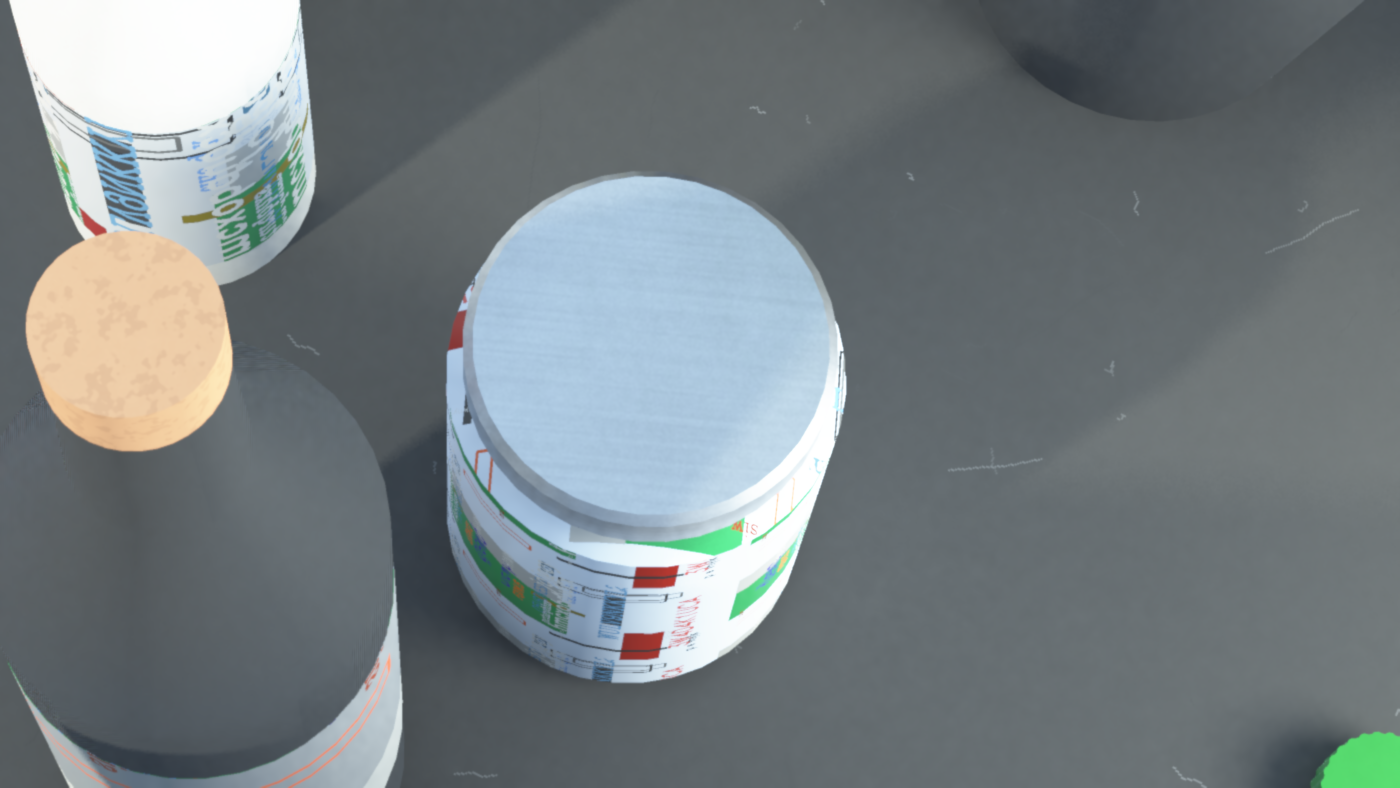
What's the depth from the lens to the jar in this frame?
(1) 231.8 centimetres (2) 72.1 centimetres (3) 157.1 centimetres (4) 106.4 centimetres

2

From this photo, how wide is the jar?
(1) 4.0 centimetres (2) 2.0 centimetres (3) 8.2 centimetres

3

